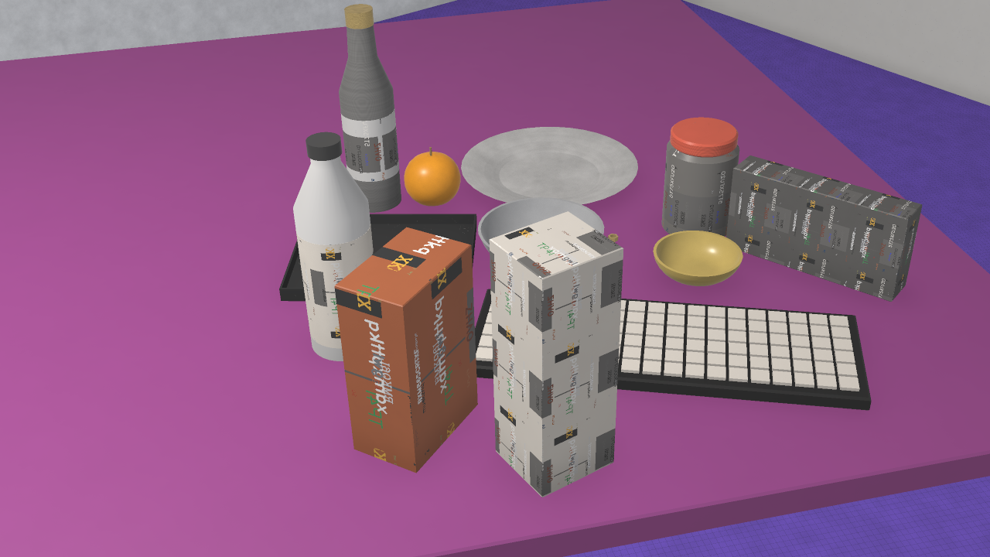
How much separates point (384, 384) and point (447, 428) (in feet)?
0.30

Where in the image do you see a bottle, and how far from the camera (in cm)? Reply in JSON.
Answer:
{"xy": [369, 114], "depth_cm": 121.9}

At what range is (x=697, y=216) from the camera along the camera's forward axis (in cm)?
118.5

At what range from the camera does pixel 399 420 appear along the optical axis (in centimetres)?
89.2

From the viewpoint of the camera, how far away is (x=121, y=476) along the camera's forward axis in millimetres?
920

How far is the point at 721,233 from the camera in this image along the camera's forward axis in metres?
1.20

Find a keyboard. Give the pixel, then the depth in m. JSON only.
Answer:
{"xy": [728, 353], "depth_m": 1.016}

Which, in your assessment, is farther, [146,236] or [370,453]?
[146,236]

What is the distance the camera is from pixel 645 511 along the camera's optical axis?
2.862 feet

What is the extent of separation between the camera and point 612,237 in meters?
1.22

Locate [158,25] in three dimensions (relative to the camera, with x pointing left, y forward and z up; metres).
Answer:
(1.171, 3.882, 0.878)

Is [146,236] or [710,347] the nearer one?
[710,347]

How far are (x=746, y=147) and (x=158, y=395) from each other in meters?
0.78

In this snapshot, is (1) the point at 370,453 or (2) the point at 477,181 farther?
(2) the point at 477,181

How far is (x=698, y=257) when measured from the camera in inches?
46.32

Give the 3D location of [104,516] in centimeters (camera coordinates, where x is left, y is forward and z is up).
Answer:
(30.8, 88.2, -18.8)

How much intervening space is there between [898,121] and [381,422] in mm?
3040

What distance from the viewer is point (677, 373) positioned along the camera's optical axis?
3.253 ft

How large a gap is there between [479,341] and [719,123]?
14.48 inches
